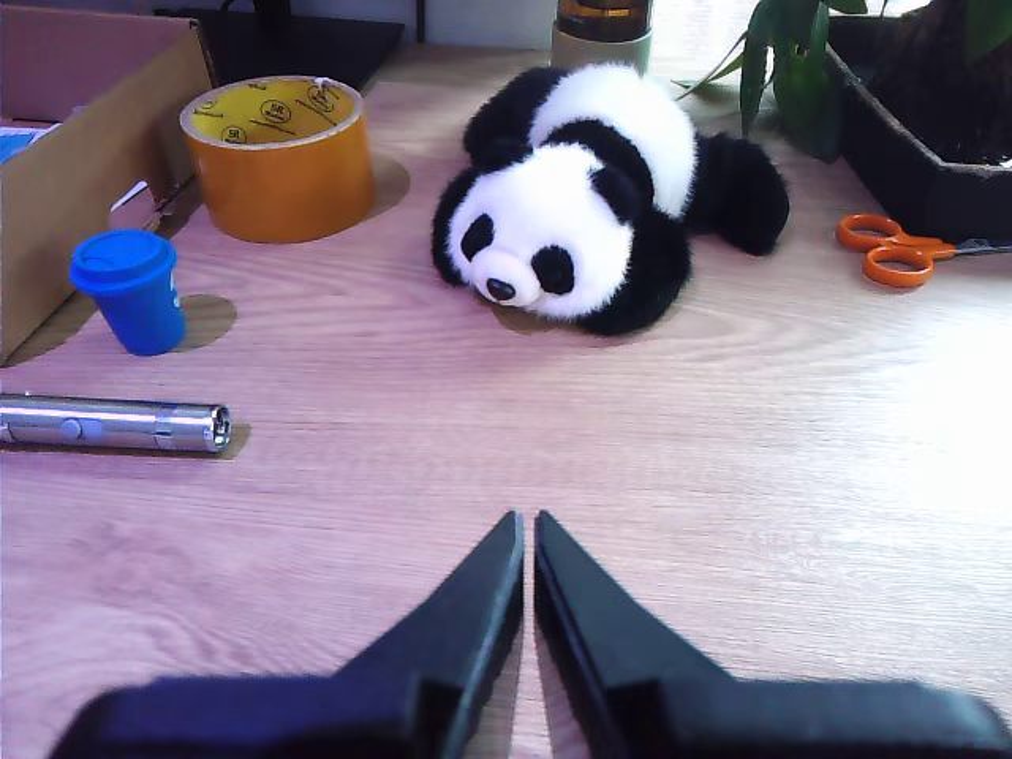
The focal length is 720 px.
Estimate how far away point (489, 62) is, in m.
0.523
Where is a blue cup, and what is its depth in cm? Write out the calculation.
Pixel: (120, 268)
Opposite edges: (119, 231), (134, 352)
Size in pixels = sqrt((134 - 119)^2 + (352 - 231)^2) = 122 px
True size: about 4.8 cm
Depth = focal length * true size / size in pixels = 720 * 4.8 / 122 = 28.3 cm
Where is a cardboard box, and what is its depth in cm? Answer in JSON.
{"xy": [68, 190], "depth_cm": 31.8}
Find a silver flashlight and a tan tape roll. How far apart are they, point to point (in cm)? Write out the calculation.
Silver flashlight: pixel (43, 419), depth: about 24.7 cm
Tan tape roll: pixel (258, 173), depth: about 33.1 cm
Offset in the image plane: about 11.7 cm
Depth offset = 33.1 - 24.7 = 8.4 cm
Total distance = sqrt(offset in the image plane^2 + depth offset^2) = sqrt(11.7^2 + 8.4^2) = 14.4 cm
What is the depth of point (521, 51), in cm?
54.1
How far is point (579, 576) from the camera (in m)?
0.103
